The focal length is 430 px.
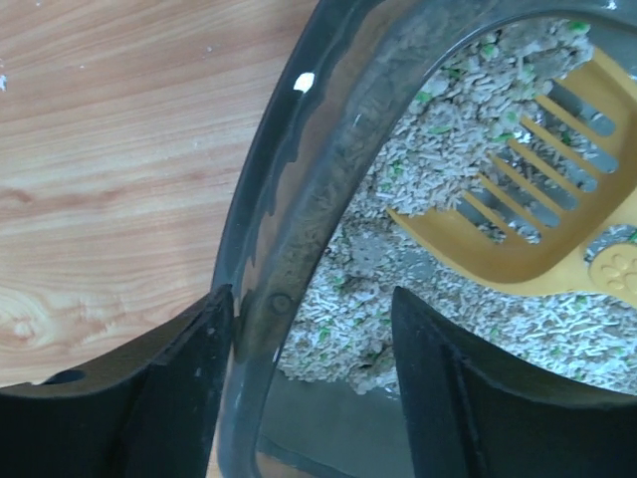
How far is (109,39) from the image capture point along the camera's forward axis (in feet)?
0.693

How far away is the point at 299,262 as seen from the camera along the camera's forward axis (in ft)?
0.402

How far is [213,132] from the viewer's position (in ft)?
0.739

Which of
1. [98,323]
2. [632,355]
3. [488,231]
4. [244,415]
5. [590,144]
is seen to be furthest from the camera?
[98,323]

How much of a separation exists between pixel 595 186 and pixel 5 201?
0.314 meters

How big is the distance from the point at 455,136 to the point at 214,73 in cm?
12.1

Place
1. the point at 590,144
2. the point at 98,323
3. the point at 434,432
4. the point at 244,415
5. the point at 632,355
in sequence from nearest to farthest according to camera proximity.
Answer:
the point at 434,432 < the point at 244,415 < the point at 590,144 < the point at 632,355 < the point at 98,323

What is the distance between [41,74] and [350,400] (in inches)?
9.90

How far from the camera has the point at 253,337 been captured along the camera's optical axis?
0.132 meters

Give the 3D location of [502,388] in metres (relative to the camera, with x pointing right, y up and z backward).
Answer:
(0.029, -0.024, -0.067)

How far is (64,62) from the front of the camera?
21.8 cm

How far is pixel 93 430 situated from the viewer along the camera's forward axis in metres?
0.051

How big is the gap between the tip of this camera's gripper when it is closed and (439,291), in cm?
10.8

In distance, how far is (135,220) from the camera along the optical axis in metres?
0.249

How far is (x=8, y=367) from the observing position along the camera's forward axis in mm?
305

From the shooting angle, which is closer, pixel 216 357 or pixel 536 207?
pixel 216 357

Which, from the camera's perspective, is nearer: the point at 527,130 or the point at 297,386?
the point at 527,130

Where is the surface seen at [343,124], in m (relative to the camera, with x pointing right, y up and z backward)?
(0.006, 0.028, -0.107)

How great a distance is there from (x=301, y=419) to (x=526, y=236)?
0.504 feet

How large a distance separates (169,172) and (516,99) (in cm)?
17.7

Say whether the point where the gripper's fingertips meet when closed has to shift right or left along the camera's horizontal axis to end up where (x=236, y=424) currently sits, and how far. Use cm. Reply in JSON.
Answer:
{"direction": "left", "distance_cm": 2.6}

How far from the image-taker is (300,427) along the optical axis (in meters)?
0.234

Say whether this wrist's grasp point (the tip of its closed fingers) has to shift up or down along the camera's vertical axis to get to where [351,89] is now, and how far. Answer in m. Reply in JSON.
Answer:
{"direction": "up", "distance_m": 0.055}

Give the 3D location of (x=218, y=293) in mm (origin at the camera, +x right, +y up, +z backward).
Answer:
(-30, -17, -131)

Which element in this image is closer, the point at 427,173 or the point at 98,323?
the point at 427,173

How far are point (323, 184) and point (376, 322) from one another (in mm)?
147

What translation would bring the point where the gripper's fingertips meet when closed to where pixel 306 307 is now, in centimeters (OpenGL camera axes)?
(-0.5, -1.8, -8.5)
